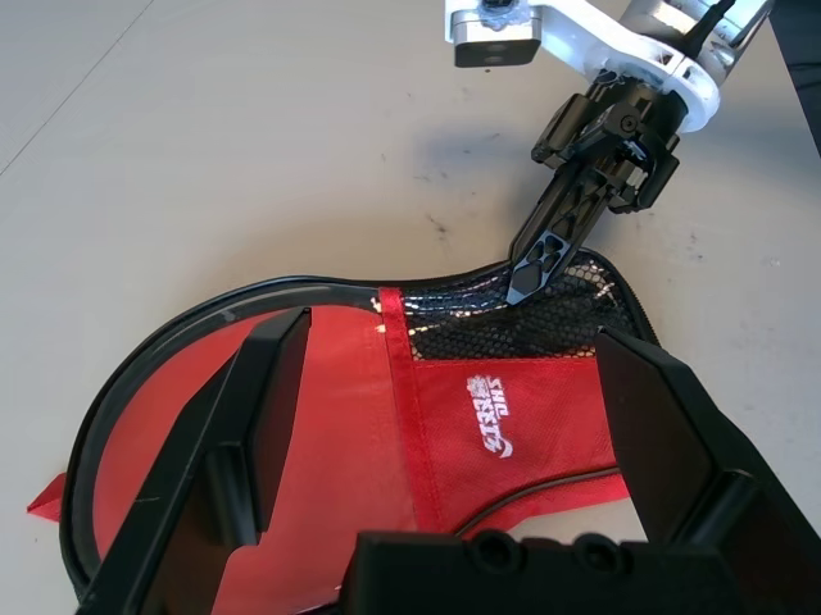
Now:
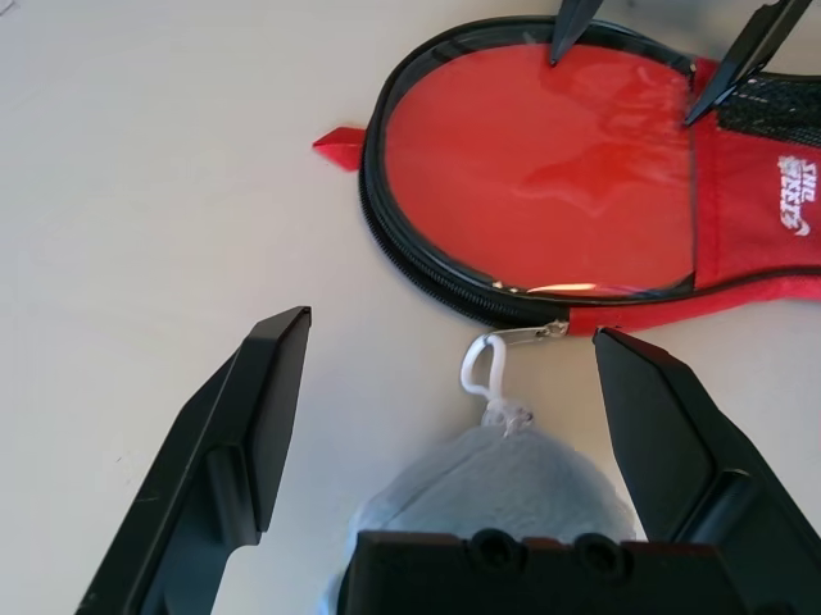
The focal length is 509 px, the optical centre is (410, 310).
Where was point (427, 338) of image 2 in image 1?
out of view
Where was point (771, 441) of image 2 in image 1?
out of view
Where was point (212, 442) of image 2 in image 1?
on the gripper
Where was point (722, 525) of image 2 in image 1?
on the gripper
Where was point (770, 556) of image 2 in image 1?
on the gripper
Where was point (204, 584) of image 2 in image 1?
on the gripper
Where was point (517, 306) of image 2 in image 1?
out of view
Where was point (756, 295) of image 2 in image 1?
hidden
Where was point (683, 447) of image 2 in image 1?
on the gripper
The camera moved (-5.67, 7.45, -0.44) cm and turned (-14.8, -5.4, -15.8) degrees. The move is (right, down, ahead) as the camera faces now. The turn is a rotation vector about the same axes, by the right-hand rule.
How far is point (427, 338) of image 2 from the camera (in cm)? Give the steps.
Same point in image 1: out of view, so can't triangulate
Depth: about 22.4 cm
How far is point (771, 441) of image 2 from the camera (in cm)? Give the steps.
Same point in image 1: out of view, so can't triangulate
Depth: about 20.0 cm
